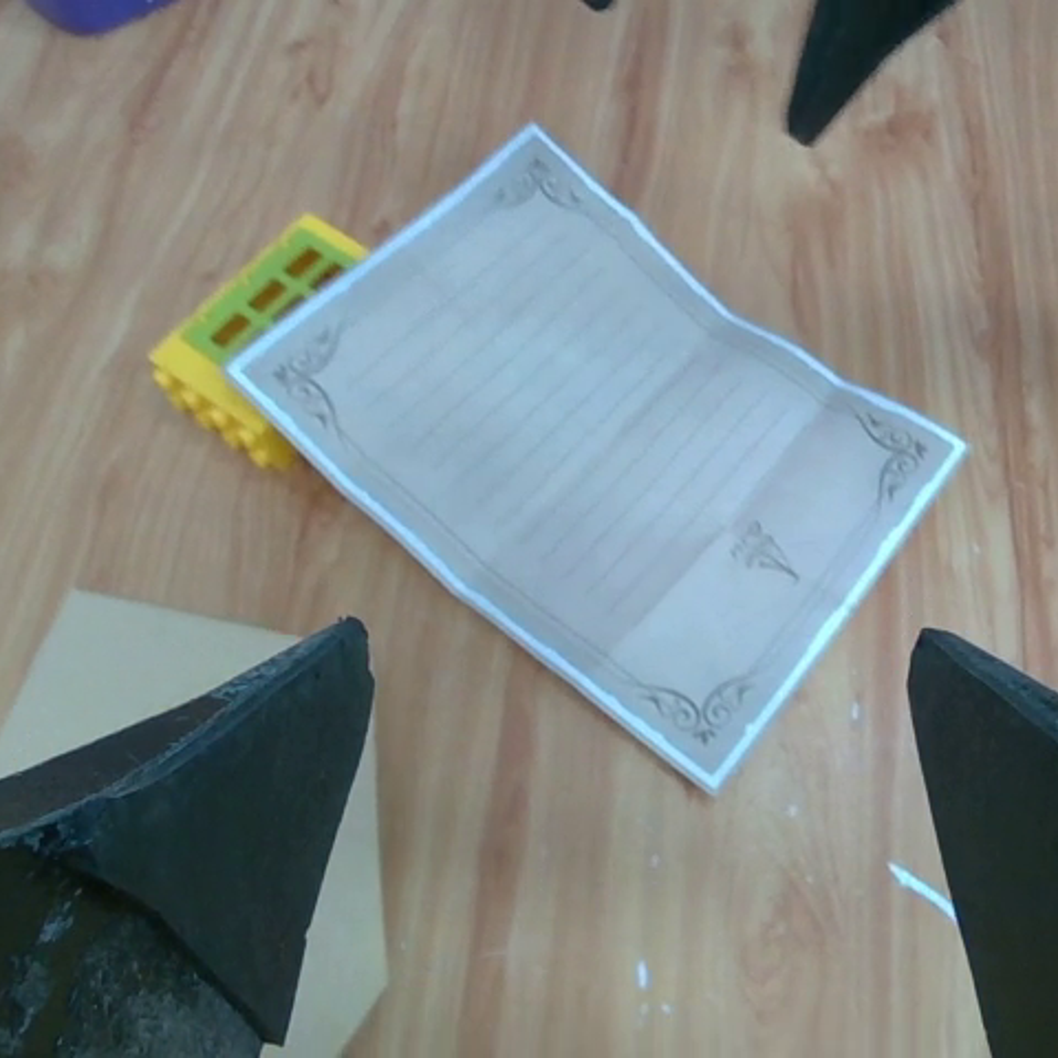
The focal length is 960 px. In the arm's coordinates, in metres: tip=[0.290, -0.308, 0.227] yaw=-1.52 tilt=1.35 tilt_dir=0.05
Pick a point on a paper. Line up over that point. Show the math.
Paper: at (660, 494)
Going straight down, the gripper lands at: (641, 853)
Offset right in the image ≈ 0.007 m
Offset up in the image ≈ 0.147 m
Image right, in the arm's axes = (cos(yaw), sin(yaw)) = (cos(-1.52), sin(-1.52)) = (0.051, -0.999)
Image up, in the arm's axes = (-sin(yaw), cos(yaw)) = (0.999, 0.051)
Move = offset right · image right + offset up · image up = 0.007 · (0.051, -0.999) + 0.147 · (0.999, 0.051) = (0.147, 0.001) m
New position = tip + move = (0.290, -0.308) + (0.147, 0.001) = (0.437, -0.307) m
Length of the move = √(0.147² + 0.001²) = 0.147 m
Lined up already (within 0.02 m)? 0.147 ≥ 0.02, so no
